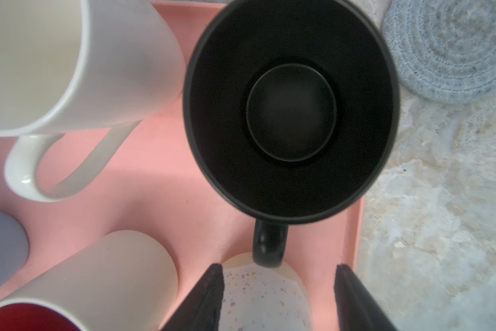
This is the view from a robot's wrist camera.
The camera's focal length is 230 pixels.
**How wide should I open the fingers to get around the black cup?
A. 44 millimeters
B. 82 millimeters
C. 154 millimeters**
B

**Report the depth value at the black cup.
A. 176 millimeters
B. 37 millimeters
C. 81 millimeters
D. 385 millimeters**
A

